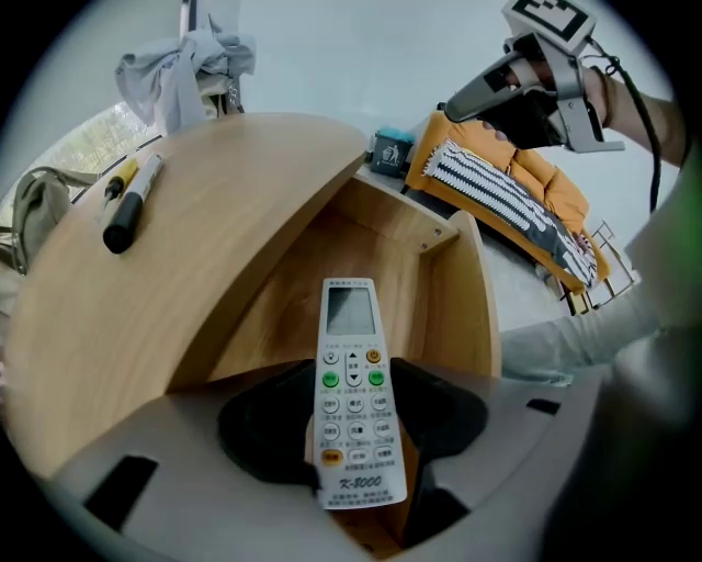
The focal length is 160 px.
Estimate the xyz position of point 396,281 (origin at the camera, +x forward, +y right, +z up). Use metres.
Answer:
(0.198, 0.055, -0.001)

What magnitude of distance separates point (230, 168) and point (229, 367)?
0.15 meters

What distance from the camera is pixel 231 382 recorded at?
0.06 metres

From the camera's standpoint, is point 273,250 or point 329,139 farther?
point 329,139

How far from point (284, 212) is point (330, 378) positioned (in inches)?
3.49

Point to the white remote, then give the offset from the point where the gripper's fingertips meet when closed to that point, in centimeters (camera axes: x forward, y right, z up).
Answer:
(351,341), offset (-1.2, -0.8, 1.6)

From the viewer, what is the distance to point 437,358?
14.2 cm

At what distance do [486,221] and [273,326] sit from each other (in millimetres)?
1036

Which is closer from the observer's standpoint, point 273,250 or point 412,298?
point 273,250

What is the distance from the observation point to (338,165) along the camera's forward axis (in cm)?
9.9

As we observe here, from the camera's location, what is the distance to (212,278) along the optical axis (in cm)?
4.5

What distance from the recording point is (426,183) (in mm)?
704

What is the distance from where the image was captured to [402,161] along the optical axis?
1.00 metres

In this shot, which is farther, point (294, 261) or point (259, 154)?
point (294, 261)

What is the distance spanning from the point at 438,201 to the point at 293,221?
1271 millimetres

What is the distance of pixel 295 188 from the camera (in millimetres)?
77

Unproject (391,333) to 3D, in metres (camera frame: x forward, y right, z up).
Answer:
(0.165, 0.041, -0.054)

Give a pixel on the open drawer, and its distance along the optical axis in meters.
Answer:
(472, 298), 0.133 meters

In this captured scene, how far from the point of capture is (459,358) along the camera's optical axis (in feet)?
0.39
